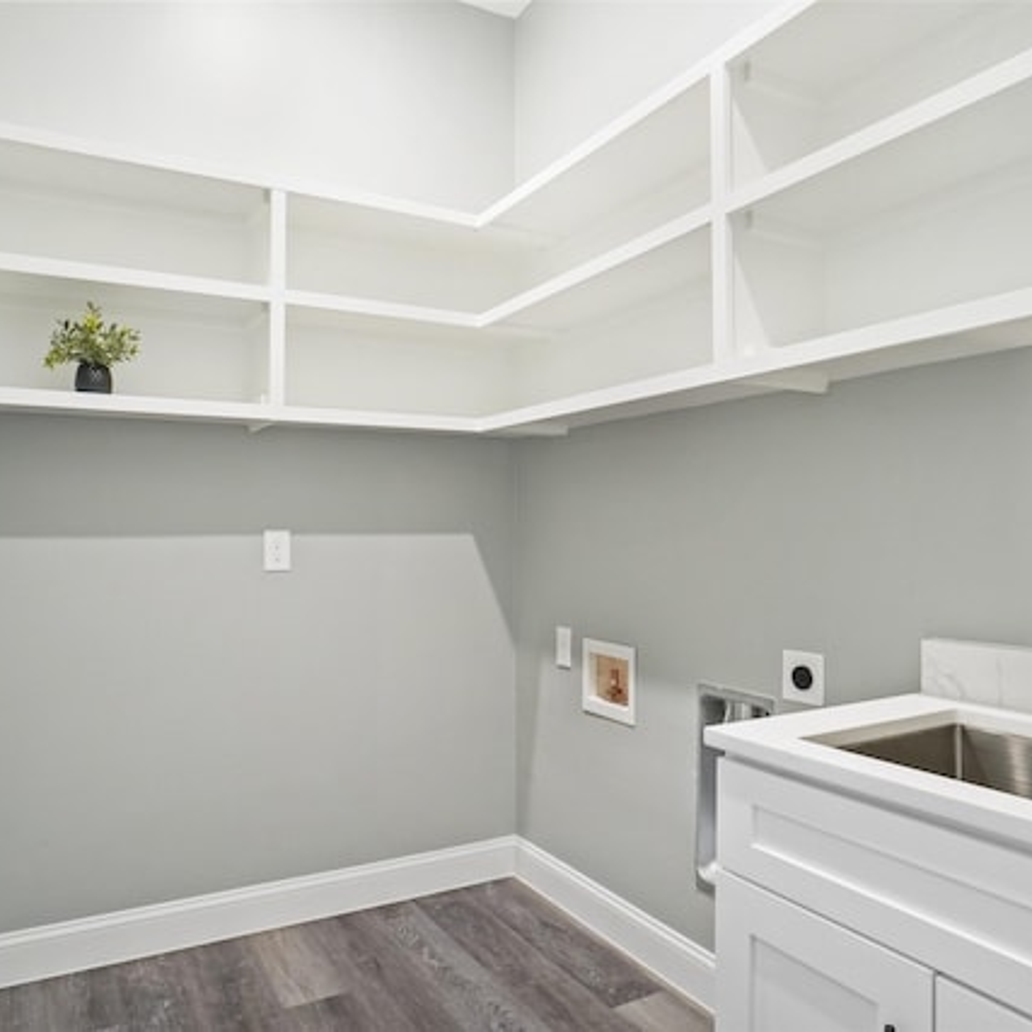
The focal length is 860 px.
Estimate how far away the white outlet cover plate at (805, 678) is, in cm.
188.9
